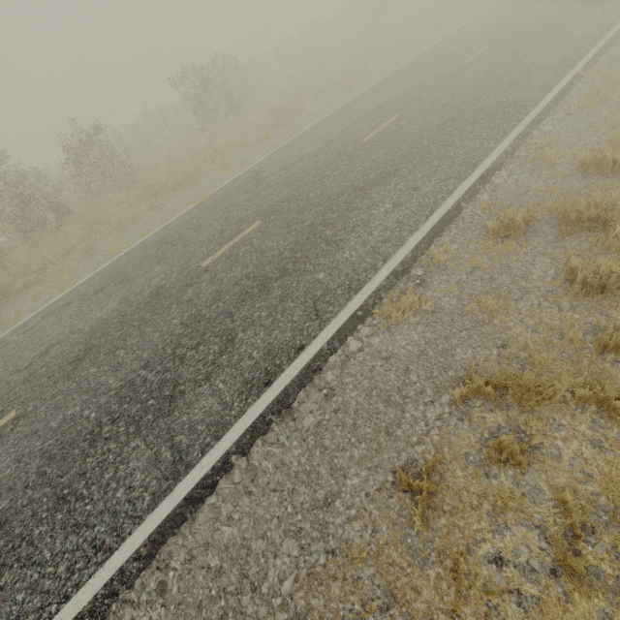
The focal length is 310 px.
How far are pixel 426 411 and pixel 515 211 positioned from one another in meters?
3.54

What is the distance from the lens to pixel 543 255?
4.62 metres

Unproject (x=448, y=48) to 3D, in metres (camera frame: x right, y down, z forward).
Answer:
(5.80, -10.97, 13.02)

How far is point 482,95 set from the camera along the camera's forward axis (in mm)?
8672

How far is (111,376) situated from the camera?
17.1 ft

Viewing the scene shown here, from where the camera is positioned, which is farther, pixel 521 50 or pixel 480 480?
pixel 521 50

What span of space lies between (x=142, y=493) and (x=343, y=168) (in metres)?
7.86

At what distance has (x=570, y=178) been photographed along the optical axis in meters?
5.61

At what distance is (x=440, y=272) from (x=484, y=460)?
2.85 m

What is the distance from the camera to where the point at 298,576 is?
9.62 ft

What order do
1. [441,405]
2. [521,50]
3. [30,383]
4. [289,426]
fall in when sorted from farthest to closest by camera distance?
[521,50], [30,383], [289,426], [441,405]

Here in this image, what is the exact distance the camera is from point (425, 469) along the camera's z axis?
10.1ft

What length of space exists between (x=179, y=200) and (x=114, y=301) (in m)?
5.51

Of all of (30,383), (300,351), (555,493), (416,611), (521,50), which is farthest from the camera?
(521,50)

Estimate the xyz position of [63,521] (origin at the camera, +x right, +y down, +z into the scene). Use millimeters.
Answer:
(-3001, 2577, 3773)

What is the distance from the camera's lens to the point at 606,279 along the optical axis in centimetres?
375

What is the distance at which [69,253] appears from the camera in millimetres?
10586

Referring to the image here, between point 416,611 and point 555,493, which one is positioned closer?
point 416,611

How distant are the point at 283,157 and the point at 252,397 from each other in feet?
27.9

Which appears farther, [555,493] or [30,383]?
[30,383]

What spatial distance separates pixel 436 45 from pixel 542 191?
13421mm

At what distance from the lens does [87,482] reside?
4.03m
